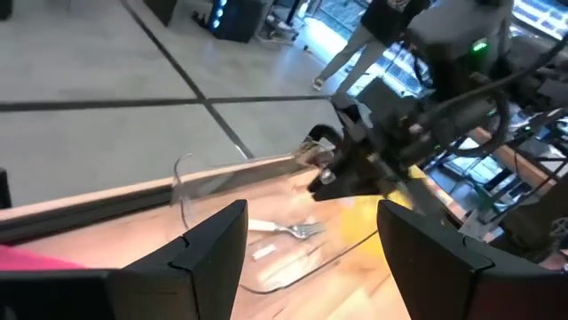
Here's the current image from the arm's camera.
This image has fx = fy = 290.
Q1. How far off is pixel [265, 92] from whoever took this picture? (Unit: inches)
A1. 106.5 inches from the camera.

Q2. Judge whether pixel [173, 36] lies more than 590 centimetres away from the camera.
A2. No

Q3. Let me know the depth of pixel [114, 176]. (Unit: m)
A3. I'd say 1.332 metres.

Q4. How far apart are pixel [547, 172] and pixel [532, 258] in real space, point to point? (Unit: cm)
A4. Around 146.2 centimetres, point to point.

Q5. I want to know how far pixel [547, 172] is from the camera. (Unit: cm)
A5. Estimated at 160.2 centimetres.

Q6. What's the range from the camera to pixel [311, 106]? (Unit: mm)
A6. Its depth is about 2957 millimetres.

